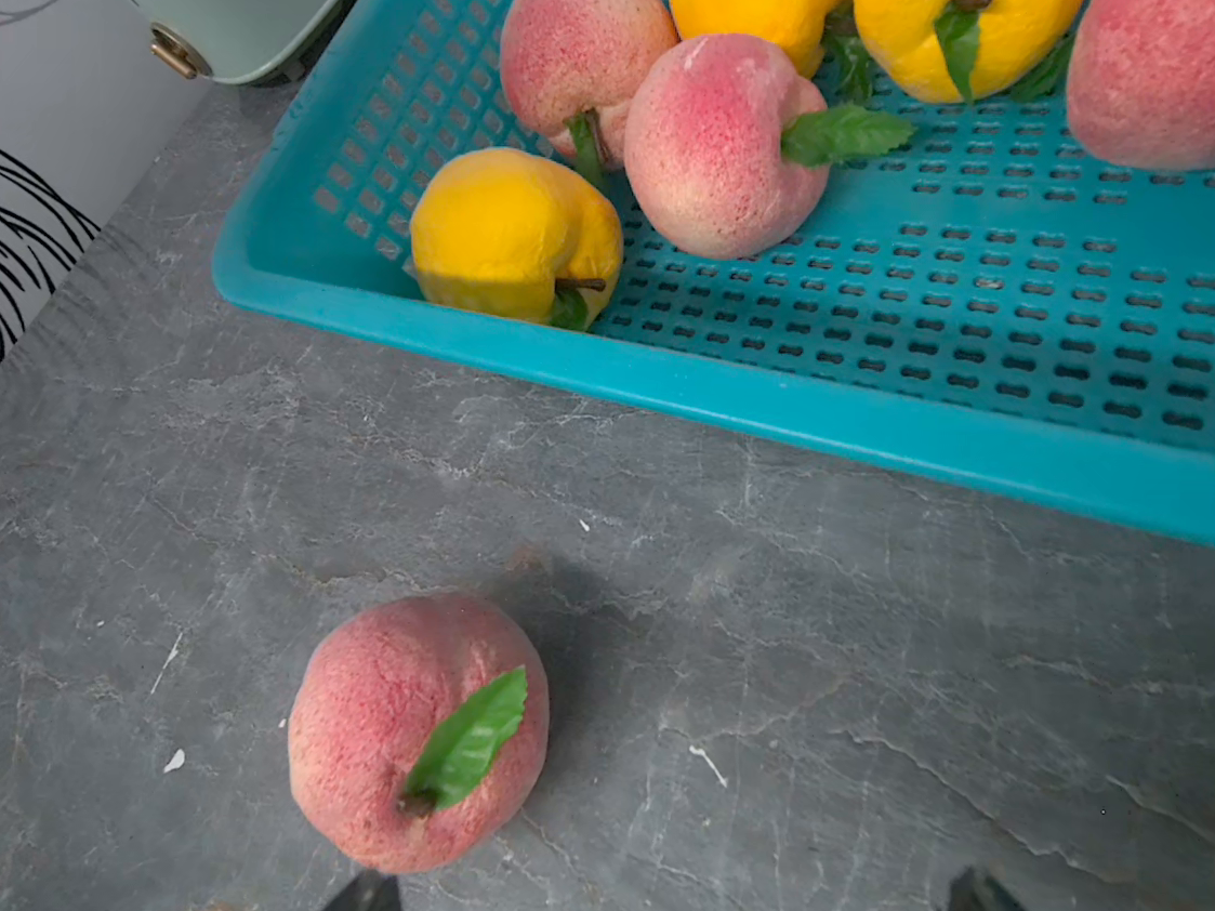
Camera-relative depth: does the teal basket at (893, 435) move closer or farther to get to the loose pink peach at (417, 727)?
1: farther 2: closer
1
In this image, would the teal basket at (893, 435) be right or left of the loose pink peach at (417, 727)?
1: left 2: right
2
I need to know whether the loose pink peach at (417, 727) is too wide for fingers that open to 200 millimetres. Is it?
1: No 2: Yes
1
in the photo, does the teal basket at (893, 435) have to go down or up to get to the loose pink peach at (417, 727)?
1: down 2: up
1
